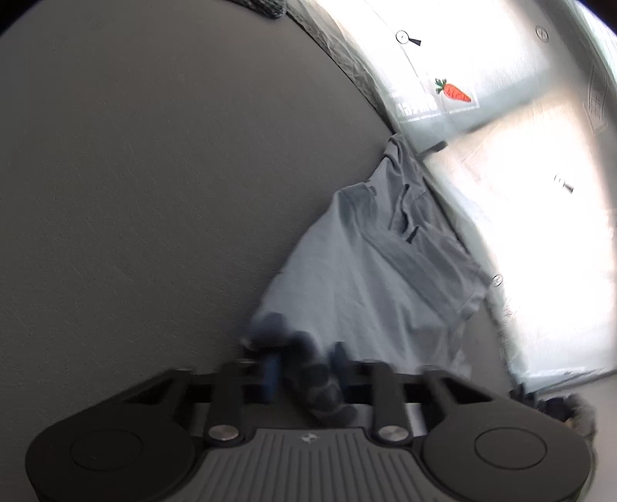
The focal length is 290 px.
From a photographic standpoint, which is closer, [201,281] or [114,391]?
[114,391]

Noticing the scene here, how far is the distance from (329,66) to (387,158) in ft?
0.774

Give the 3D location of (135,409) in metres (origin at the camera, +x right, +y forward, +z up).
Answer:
(-0.046, 0.062, -0.034)

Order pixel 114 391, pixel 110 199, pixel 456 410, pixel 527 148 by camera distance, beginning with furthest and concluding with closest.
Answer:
pixel 527 148
pixel 110 199
pixel 114 391
pixel 456 410

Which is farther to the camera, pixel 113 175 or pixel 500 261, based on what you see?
pixel 500 261

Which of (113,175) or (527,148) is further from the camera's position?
(527,148)

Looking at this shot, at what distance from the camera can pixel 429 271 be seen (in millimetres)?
293

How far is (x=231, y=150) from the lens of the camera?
206 millimetres

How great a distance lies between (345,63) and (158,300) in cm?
58.4

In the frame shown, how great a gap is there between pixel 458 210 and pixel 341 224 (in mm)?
461

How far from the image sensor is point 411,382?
3.46 inches

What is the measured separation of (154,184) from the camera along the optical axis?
0.154 m

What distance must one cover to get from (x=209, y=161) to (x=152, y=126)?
51 mm

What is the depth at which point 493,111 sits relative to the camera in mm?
394

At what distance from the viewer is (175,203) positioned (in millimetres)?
161

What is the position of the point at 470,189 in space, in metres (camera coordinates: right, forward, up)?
(0.343, 0.521, 0.192)

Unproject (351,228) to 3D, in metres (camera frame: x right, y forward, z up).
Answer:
(0.037, 0.244, 0.045)

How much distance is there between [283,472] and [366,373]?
5.7 centimetres

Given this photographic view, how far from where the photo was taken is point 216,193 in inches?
7.29

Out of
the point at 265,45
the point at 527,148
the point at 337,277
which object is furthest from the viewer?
the point at 527,148

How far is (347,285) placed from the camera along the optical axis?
0.205m

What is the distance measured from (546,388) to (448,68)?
3.173 ft

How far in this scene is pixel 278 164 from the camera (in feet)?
0.784
